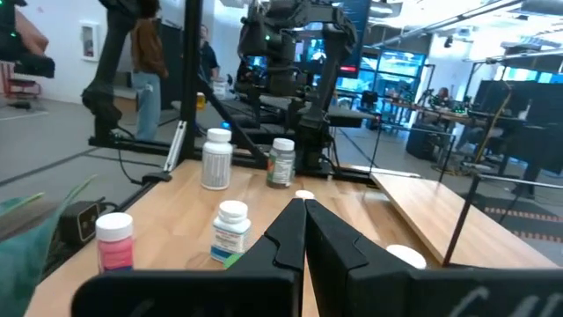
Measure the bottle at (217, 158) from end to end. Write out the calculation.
True size: about 13.5 cm
Edge pixels: (216, 189), (218, 129)
Size in pixels = sqrt((218 - 216)^2 + (189 - 129)^2) = 60 px
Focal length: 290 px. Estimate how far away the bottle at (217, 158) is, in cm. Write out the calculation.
Distance = focal length * true size / size in pixels = 290 * 13.5 / 60 = 65.2 cm
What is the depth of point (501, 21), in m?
4.17
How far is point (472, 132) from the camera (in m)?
3.99
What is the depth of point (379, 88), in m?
4.78
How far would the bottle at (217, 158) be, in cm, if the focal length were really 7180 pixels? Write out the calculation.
Distance = focal length * true size / size in pixels = 7180 * 13.5 / 60 = 1615.5 cm
